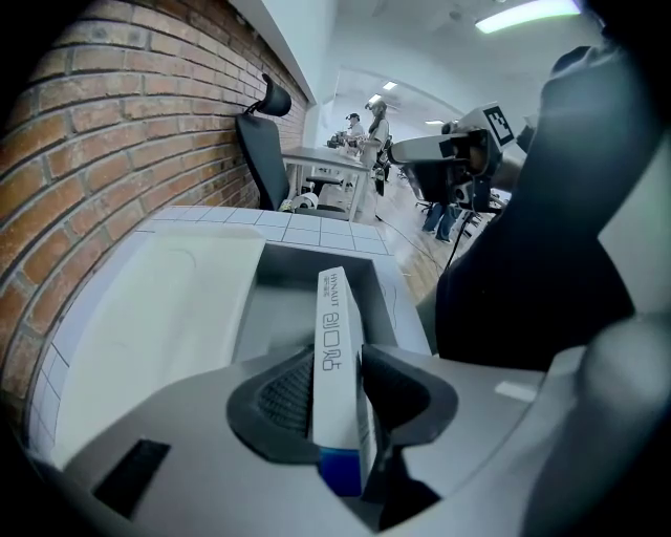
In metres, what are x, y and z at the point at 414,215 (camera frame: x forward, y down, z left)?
(2.800, -1.013, -1.493)

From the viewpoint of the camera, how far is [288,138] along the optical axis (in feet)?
4.376

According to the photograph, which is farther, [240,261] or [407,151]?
[407,151]

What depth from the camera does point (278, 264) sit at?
0.188 metres

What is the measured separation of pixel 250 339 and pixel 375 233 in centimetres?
32.7

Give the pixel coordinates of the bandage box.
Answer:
[338,337]

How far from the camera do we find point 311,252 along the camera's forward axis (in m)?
0.181

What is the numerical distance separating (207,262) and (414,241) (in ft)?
7.439

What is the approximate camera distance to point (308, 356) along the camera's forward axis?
93mm

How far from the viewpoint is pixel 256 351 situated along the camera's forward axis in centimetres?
13.7

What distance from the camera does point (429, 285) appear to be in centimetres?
143.0

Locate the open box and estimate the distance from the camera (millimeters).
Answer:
(281, 305), 180 millimeters

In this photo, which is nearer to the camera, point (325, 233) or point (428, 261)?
point (325, 233)

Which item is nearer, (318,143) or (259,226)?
(259,226)

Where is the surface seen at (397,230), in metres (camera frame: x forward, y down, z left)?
(2.155, -0.541, -0.868)

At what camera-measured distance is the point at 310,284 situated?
21.0 centimetres

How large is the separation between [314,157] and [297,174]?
84.5 centimetres

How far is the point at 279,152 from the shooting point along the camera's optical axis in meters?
0.817

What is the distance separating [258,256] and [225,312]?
0.200ft
